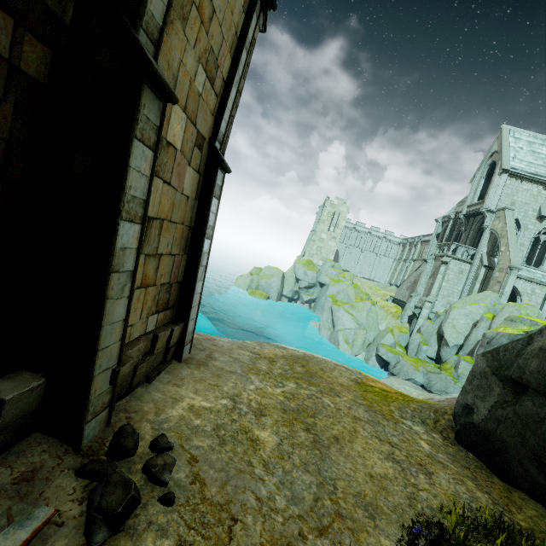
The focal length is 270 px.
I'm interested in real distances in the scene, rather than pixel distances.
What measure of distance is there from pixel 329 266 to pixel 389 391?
131 ft

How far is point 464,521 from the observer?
5223mm

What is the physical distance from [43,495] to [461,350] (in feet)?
87.5

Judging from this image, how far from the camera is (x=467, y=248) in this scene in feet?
94.8

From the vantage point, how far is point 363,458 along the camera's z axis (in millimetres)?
6402

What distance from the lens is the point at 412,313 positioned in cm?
3212

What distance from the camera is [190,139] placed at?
6.32 metres

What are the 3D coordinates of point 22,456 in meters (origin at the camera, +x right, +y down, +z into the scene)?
(-3.41, 2.51, 3.72)

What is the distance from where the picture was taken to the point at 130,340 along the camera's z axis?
18.8 ft

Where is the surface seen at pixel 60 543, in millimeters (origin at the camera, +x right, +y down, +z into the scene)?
(-2427, 3079, 3113)

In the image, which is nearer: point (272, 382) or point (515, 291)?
point (272, 382)

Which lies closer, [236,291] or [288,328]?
[288,328]

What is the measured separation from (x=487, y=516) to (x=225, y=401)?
589 centimetres

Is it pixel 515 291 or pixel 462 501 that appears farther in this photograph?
pixel 515 291

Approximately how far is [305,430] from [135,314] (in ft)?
16.0

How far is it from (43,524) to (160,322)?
4.14m

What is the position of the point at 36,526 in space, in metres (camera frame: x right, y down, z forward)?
(-2.70, 2.89, 3.11)

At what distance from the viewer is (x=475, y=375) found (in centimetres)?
855

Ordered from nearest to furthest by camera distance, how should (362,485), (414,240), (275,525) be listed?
1. (275,525)
2. (362,485)
3. (414,240)

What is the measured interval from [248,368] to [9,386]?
242 inches

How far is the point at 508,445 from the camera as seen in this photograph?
6887 mm

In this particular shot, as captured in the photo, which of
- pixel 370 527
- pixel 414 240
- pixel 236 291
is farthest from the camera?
pixel 414 240

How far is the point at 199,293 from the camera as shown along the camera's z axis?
8.20 metres
